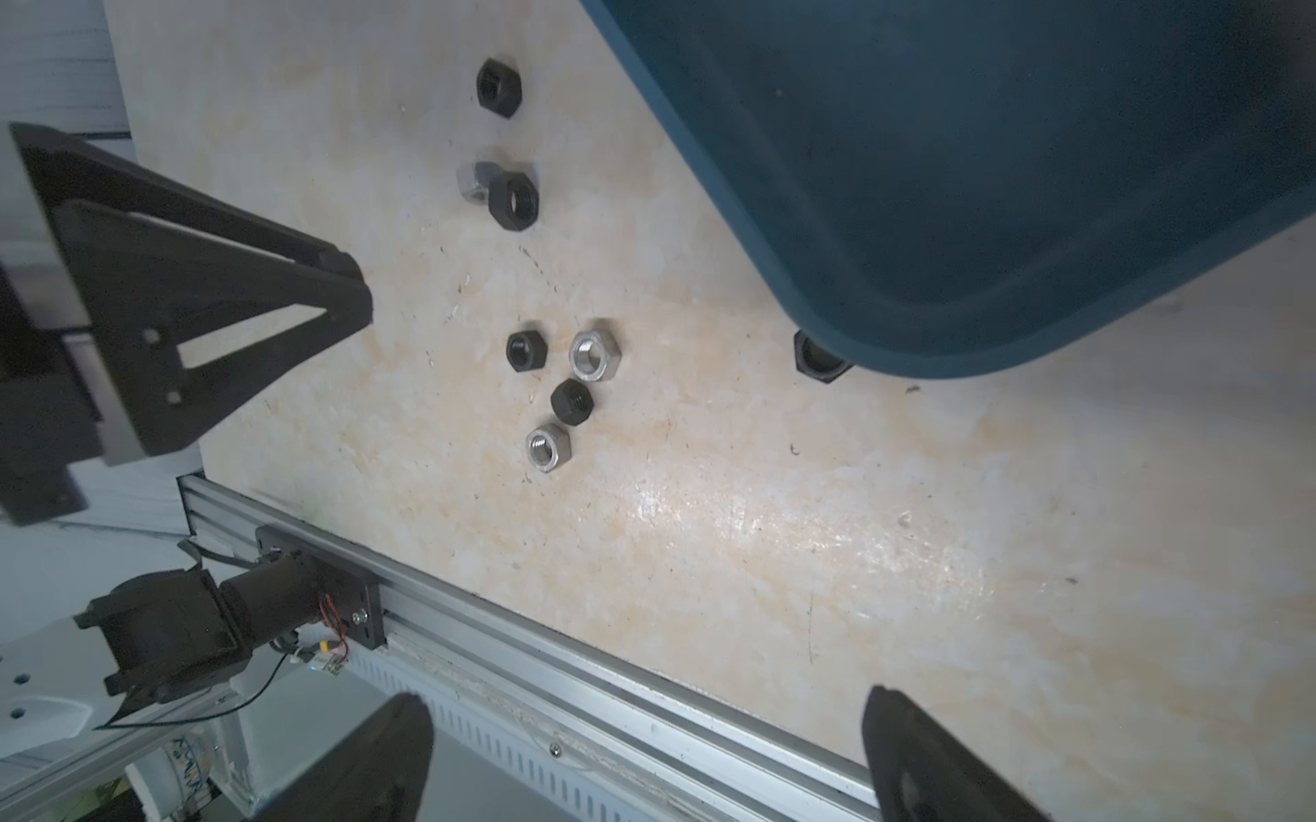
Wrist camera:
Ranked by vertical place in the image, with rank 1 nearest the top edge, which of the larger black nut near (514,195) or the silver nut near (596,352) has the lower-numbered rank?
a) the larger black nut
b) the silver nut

a

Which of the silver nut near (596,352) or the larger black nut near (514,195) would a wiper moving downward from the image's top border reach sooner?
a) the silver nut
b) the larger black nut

b

